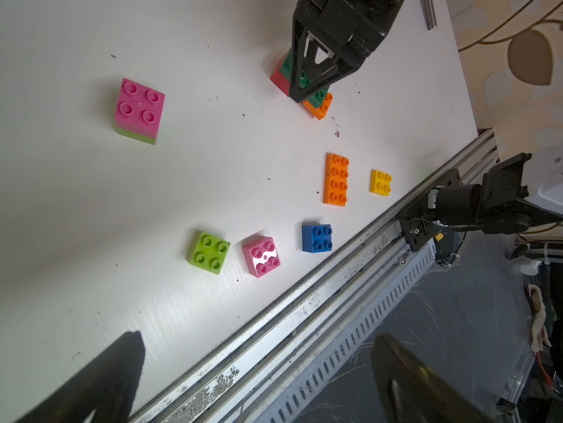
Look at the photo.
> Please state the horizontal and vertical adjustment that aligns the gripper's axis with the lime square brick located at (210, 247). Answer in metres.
Left: 0.044 m, down: 0.045 m.
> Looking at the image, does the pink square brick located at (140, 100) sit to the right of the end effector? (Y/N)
N.
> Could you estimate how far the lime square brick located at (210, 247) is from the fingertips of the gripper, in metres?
~0.142 m.
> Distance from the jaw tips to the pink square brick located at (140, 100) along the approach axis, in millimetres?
~141 mm.
